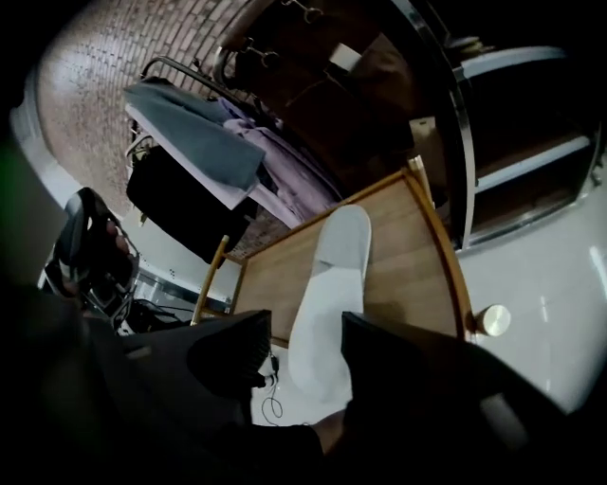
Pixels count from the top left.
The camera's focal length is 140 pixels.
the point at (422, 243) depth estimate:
14.9cm
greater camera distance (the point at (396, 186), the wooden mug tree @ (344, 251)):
no wooden mug tree in view
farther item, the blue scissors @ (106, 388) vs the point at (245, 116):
can't see any blue scissors
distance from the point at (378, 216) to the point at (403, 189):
6.4cm
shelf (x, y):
(399, 255)
